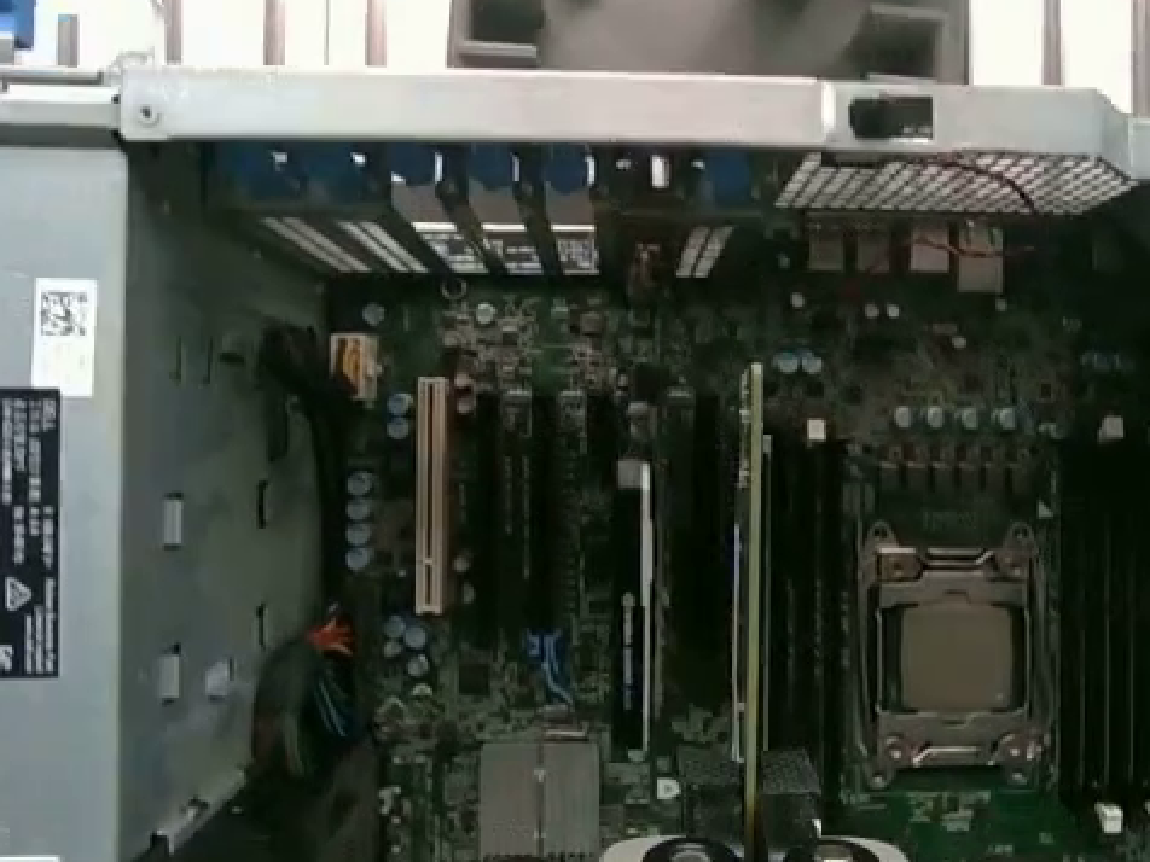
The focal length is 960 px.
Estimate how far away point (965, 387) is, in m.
0.38
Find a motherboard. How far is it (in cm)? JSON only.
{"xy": [716, 556], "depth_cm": 36.6}
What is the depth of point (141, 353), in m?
0.22
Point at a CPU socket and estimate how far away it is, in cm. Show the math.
Location: (953, 631)
Opposite edges: (950, 549), (957, 766)
Apparent size = √((957 - 950)² + (766 - 549)²) = 217 px
Actual size ≈ 8.4 cm
Depth = focal length · actual size / apparent size = 960 · 8.4 / 217 = 37.2 cm
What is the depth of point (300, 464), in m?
0.33
